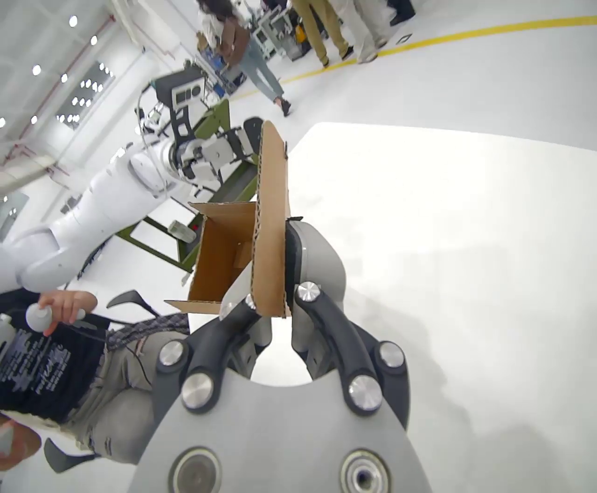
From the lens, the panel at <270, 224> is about 10.0cm away.
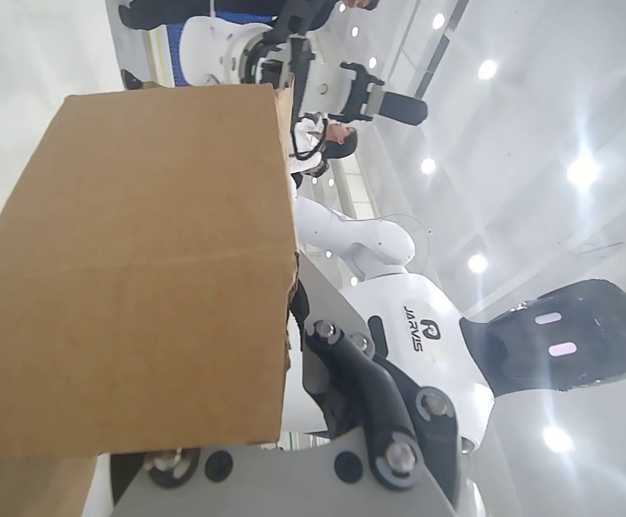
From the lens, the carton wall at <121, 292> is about 5.8cm away.
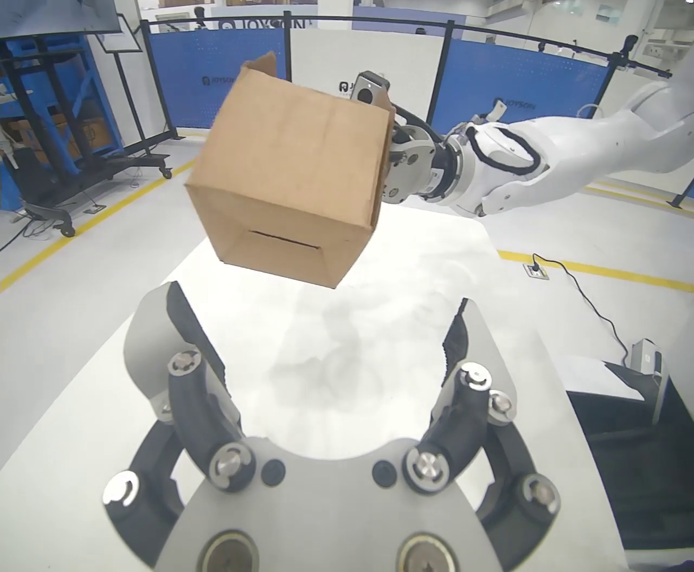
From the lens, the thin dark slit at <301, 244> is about 13.5cm away.
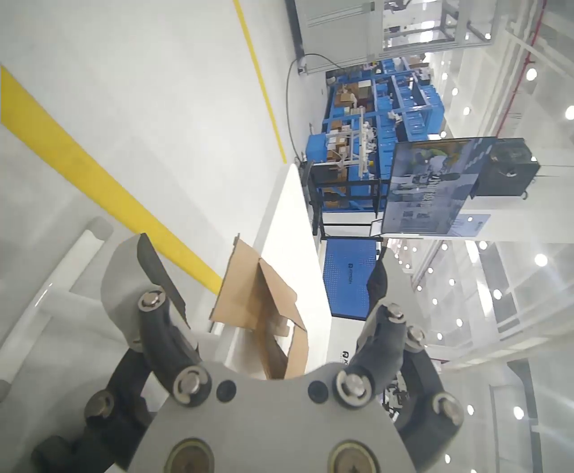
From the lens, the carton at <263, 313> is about 24.6cm away.
